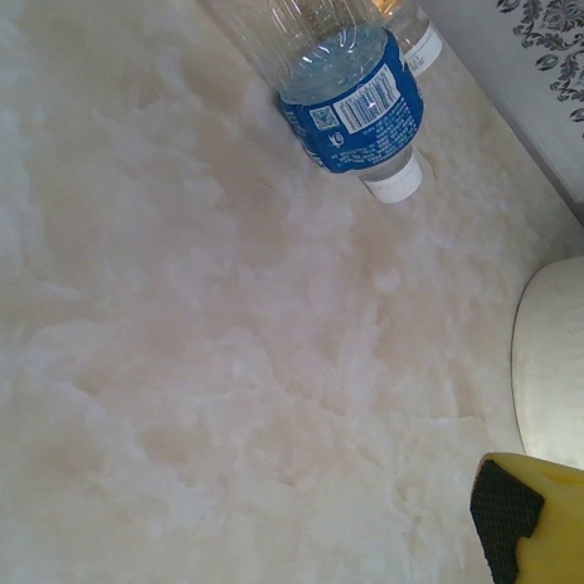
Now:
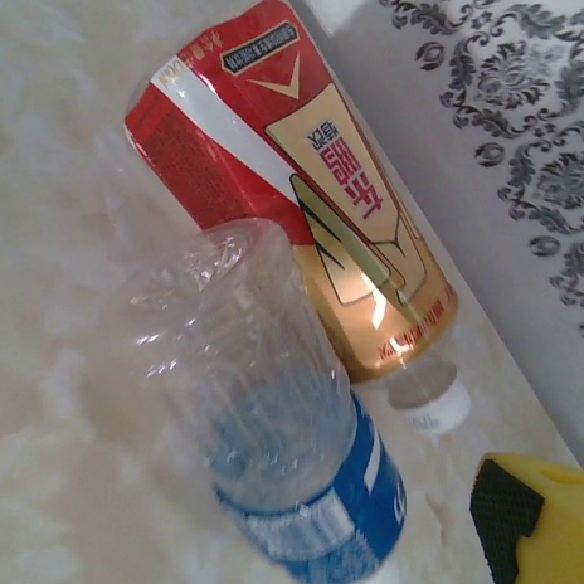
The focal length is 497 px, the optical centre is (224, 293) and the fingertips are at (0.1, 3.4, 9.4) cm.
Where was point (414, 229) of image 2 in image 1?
out of view
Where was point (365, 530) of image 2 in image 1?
[407, 99]
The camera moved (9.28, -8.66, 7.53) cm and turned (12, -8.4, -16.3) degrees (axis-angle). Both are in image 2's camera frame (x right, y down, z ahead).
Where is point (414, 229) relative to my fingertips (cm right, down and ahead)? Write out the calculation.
Same point in image 1: out of view, so can't triangulate
Depth: about 18.5 cm
Right of the camera = (x - centre x) * depth / focal length = (414 - 224) * 18.5 / 497 = 7.1 cm
Down from the camera = (y - centre y) * depth / focal length = (229 - 293) * 18.5 / 497 = -2.4 cm
Offset = (right, down, depth) - fingertips = (7.1, -2.4, 18.5) - (0.1, 3.4, 9.4) = (7.0, -5.8, 9.1) cm
Between the fingers? no
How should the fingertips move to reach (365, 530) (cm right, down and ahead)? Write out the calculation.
Same point in image 1: (407, 99)
Lens distortion: small
Corrected for the turn = (407, 99) rotated by (-12, 8.4, 16.3) degrees = (518, 270)
Disparity in y = 270 - 530 = -260 px
Pixels from centre = 270 - 293 = -23 px
Depth = (focal length * move down - pixels from centre * move ahead) / disparity = (497 * (-8.66) - (-23) * 7.53) / (-260) = (-4304.02 - (-173.19)) / (-260) = -4130.83 / (-260) = 15.9 cm
Right of the camera = (x - centre x) * depth / focal length = (365 - 224) * 15.9 / 497 = 4.5 cm
Down from the camera = (y - centre y) * depth / focal length = (530 - 293) * 15.9 / 497 = 7.6 cm
Offset = (right, down, depth) - fingertips = (4.5, 7.6, 15.9) - (0.1, 3.4, 9.4) = (4.4, 4.2, 6.5) cm
Between the fingers? no
